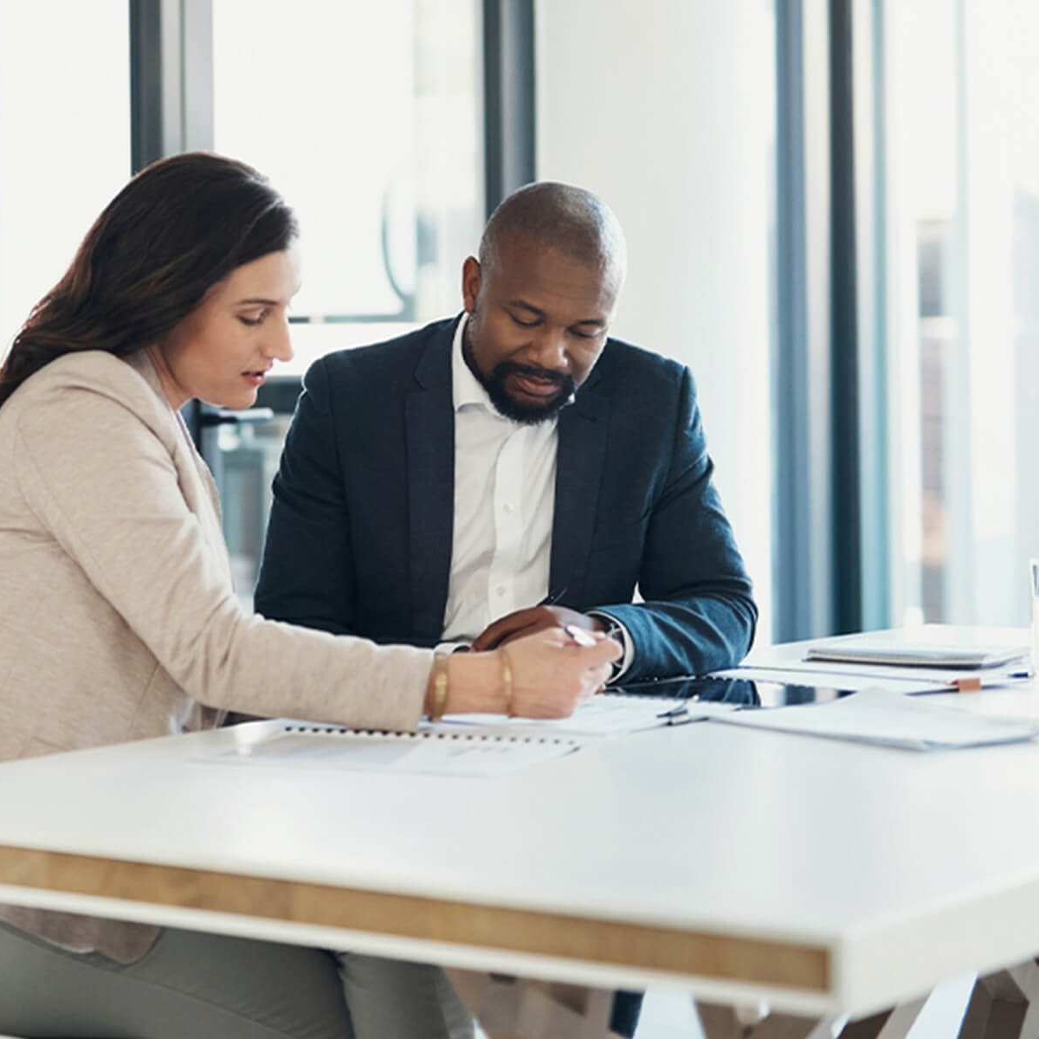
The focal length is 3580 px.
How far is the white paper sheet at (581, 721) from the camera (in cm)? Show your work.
Edges: (435, 731), (671, 699)
Real size ≈ 22.4 cm
Size in the image = √((671 - 435)² + (731 - 699)²) = 238 px
Depth = focal length × real size / size in the image = 3580 × 22.4 / 238 = 336.9 cm
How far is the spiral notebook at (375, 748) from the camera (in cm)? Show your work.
Edges: (240, 729), (578, 748)
Real size ≈ 30.5 cm
Size in the image = √((578 - 240)² + (748 - 729)²) = 339 px
Depth = focal length × real size / size in the image = 3580 × 30.5 / 339 = 322.1 cm
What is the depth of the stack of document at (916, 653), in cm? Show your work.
Edges: (807, 652), (1020, 659)
Real size ≈ 22.9 cm
Size in the image = √((1020 - 807)² + (659 - 652)²) = 213 px
Depth = focal length × real size / size in the image = 3580 × 22.9 / 213 = 384.9 cm
